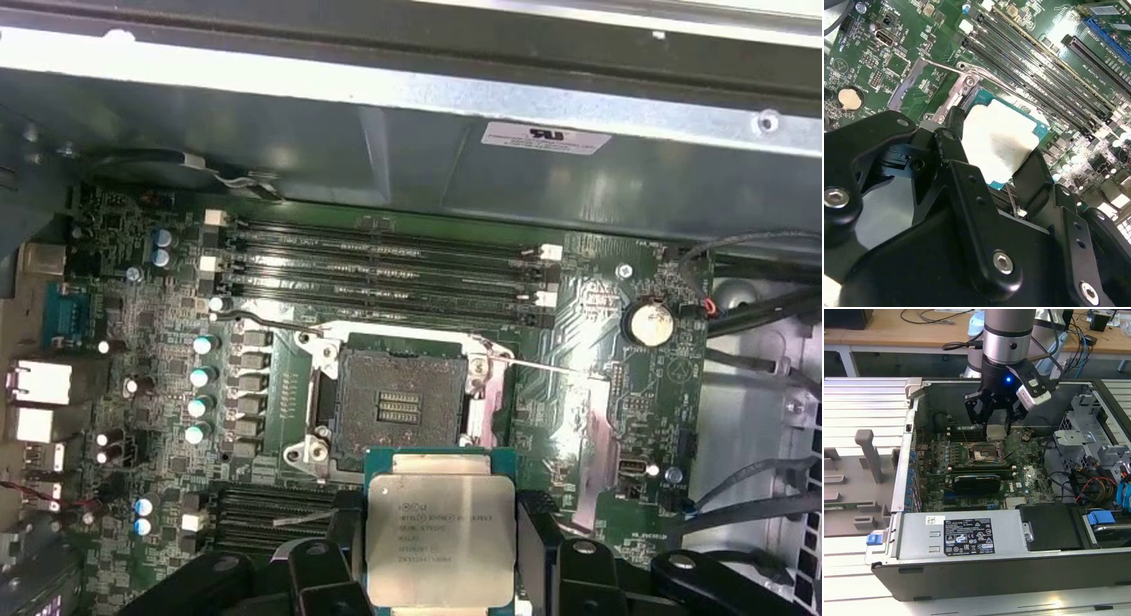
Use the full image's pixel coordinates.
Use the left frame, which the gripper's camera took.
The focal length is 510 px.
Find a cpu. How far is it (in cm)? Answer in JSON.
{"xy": [439, 525], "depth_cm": 14.2}
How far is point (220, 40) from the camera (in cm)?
8.9
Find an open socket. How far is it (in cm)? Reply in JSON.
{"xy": [397, 409], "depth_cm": 23.9}
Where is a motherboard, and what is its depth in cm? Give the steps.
Pixel: (584, 422)
Opposite edges: (96, 400), (695, 435)
Span in the image = sqrt((695 - 96)**2 + (435 - 400)**2) = 600 px
True span ~ 28.7 cm
Depth = focal length * true span / span in the image = 510 * 28.7 / 600 = 24.4 cm
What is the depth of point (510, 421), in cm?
24.4
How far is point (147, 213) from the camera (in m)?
0.24
